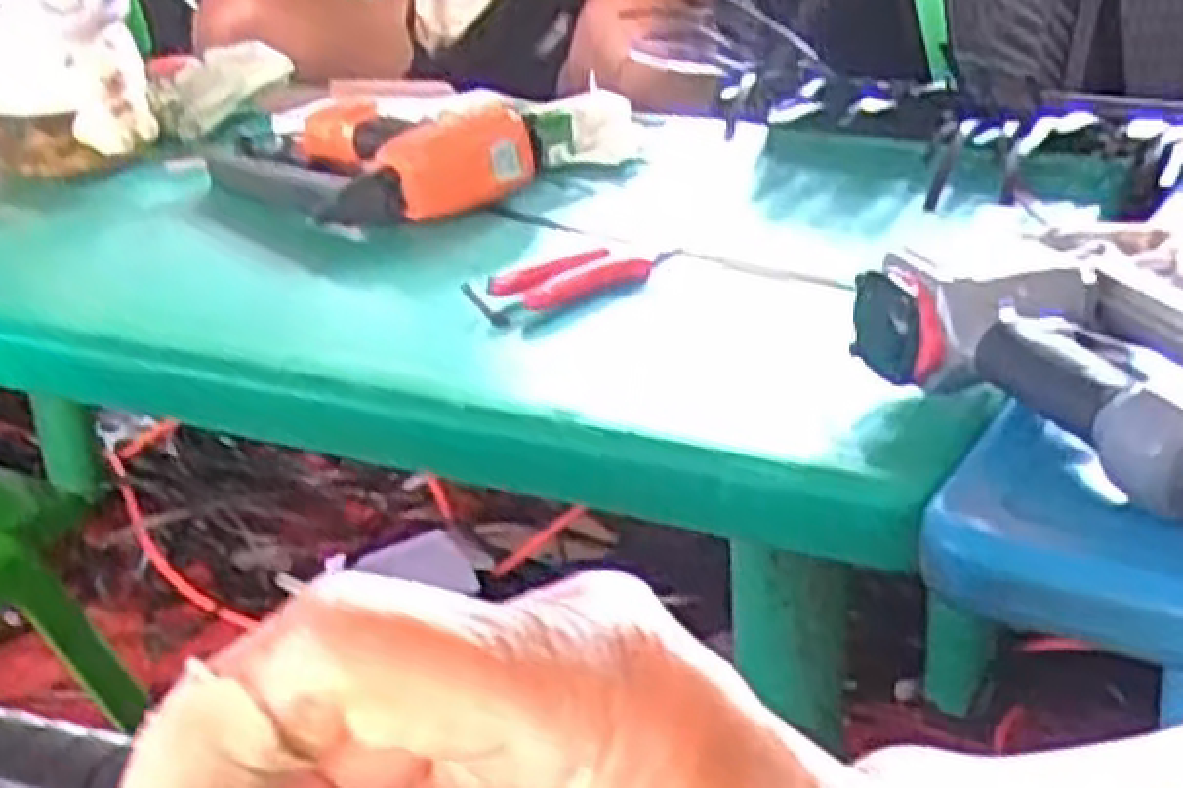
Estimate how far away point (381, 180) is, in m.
1.036
